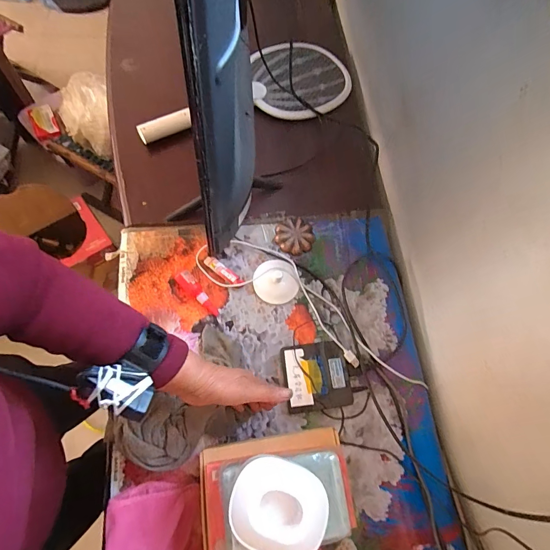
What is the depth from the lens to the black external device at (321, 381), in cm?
55.6
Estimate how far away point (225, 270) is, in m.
0.60
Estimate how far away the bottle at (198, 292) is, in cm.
59.2
